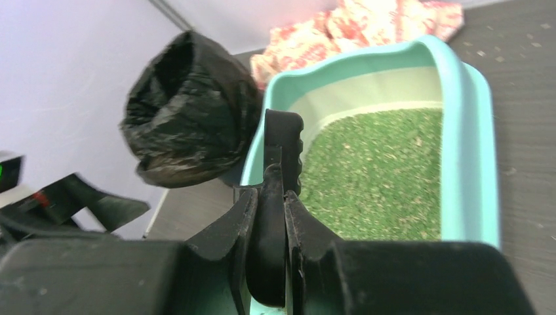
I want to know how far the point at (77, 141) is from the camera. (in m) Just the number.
0.733

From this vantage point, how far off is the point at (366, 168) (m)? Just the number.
0.470

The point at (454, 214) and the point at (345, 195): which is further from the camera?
point at (345, 195)

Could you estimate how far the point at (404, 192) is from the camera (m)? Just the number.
0.419

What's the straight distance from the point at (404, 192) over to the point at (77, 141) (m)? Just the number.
0.781

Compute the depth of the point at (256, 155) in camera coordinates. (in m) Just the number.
0.443

